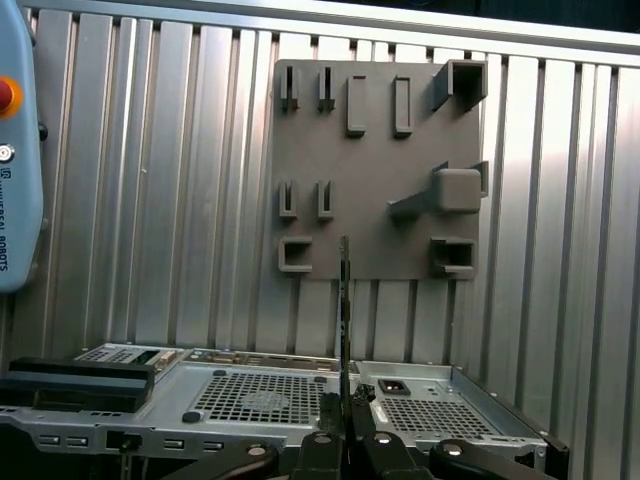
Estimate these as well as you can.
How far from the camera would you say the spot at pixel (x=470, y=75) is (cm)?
about 37.6 cm
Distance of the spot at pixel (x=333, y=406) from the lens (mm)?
about 145 mm
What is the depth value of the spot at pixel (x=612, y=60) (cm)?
about 41.3 cm
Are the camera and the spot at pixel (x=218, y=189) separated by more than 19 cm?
yep
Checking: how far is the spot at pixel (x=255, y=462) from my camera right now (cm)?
about 9.6 cm
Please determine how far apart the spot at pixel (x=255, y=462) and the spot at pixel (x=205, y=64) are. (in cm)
about 39.0 cm
